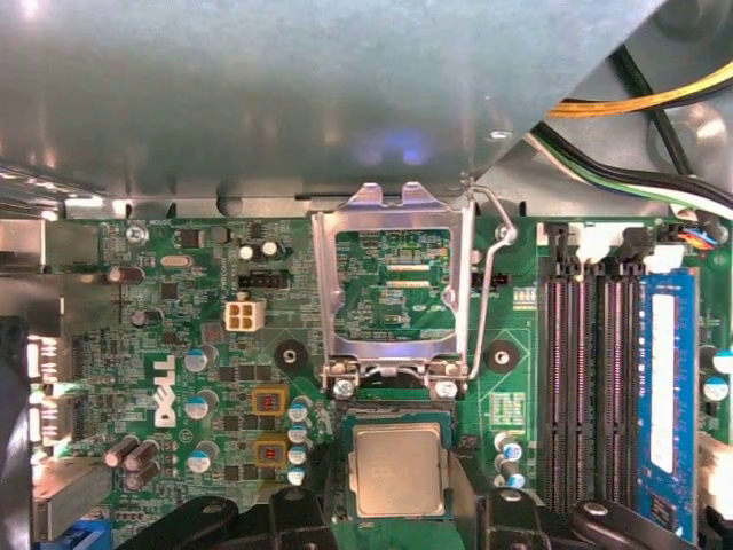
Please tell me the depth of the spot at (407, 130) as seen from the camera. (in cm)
About 8.9 centimeters from the camera.
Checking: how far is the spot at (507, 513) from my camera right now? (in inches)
4.1 inches from the camera.
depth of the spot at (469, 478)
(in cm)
It's about 12.3 centimeters away.
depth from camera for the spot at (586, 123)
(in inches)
Roughly 6.6 inches from the viewpoint.
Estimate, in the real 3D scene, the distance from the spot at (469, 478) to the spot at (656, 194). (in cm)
Roughly 11.3 centimeters.
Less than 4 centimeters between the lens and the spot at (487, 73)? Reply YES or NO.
NO
